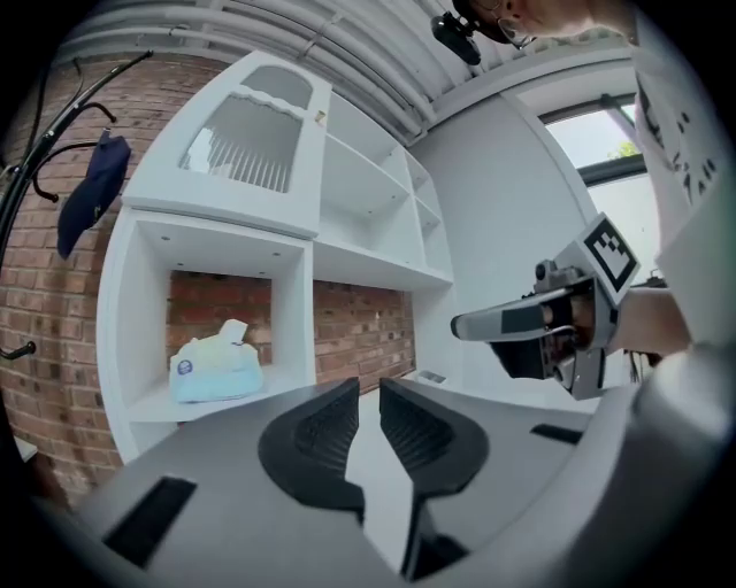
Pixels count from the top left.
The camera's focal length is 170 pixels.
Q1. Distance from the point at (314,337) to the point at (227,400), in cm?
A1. 40.3 cm.

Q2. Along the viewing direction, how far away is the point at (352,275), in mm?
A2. 532 mm.

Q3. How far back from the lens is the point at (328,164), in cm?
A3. 44.8 cm.

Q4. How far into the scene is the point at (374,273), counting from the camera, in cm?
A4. 54.0 cm.

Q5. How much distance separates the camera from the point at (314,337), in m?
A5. 0.581 m.

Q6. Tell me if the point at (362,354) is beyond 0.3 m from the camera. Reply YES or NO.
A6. YES.

